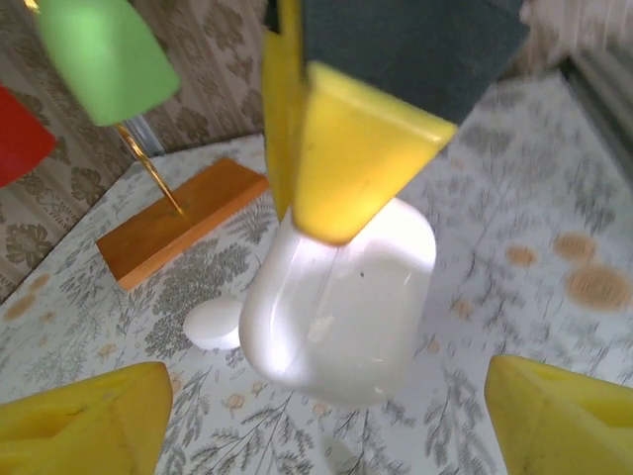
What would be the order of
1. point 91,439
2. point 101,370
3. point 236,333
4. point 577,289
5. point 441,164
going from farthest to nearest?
1. point 441,164
2. point 101,370
3. point 236,333
4. point 577,289
5. point 91,439

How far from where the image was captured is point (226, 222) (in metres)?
0.473

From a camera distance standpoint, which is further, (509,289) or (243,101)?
(243,101)

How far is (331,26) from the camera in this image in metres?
0.077

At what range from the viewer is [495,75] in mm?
88

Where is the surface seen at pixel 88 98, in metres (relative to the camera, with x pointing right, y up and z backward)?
(-0.183, 0.110, -0.301)

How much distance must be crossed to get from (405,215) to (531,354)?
0.651 feet

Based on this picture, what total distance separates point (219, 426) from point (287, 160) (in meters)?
0.238

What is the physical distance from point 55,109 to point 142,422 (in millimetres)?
701

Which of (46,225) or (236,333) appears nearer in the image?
(236,333)

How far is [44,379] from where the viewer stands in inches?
14.54

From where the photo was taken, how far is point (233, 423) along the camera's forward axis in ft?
0.901

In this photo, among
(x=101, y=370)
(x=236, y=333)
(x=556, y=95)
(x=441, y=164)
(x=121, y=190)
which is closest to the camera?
(x=236, y=333)

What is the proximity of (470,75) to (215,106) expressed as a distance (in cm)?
66.7

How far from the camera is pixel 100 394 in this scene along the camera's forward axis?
7.3cm

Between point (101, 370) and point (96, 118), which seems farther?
point (101, 370)

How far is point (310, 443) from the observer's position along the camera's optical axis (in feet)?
0.814

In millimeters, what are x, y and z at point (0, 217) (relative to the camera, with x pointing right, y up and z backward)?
(-437, 29, -522)

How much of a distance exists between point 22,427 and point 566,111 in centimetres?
51.4

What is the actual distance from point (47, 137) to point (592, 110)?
54.2 cm

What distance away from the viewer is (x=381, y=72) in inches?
3.12

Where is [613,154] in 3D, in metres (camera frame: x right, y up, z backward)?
(0.272, 0.077, -0.353)

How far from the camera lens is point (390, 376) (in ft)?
0.298
